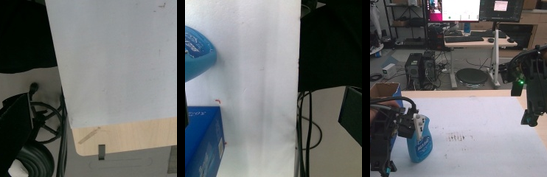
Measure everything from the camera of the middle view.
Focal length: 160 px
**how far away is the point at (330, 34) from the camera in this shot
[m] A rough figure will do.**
0.37 meters

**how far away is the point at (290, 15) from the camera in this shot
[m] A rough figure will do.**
0.25 meters

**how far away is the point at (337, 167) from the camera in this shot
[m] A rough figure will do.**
1.27 meters

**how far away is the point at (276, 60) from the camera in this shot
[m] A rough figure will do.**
0.27 meters

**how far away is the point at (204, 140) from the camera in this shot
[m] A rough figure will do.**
0.21 meters

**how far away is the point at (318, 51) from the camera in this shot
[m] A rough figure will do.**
0.38 meters

